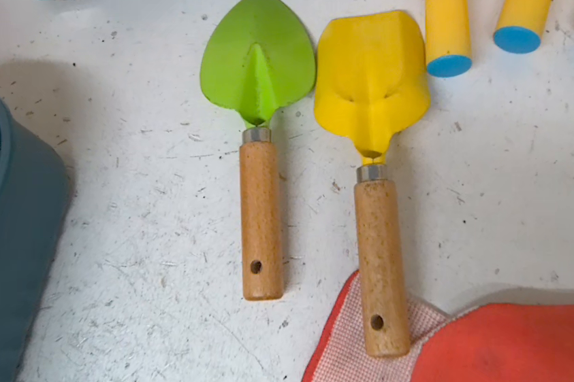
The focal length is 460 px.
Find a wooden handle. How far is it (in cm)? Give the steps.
Position in the image: (259, 160)
Opposite edges: (259, 128), (263, 300)
Size in pixels = sqrt((263 - 259)^2 + (300 - 128)^2) = 172 px
Actual size: about 8.7 cm
Depth = focal length * actual size / size in pixels = 460 * 8.7 / 172 = 23.3 cm
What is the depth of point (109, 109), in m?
0.314
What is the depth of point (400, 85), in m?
0.249
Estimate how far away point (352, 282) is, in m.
0.240
